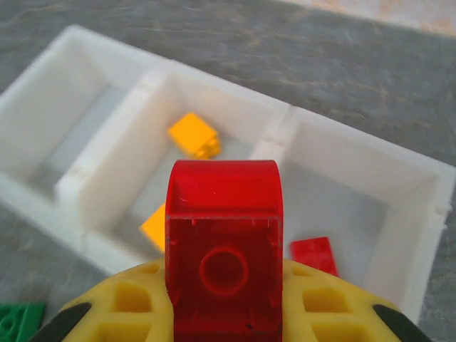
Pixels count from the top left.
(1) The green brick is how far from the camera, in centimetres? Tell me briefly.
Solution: Looks like 22.8 cm.
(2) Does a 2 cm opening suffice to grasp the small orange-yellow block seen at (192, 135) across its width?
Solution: no
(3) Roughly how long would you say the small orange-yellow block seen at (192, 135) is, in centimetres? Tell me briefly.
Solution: That's around 4.9 cm.
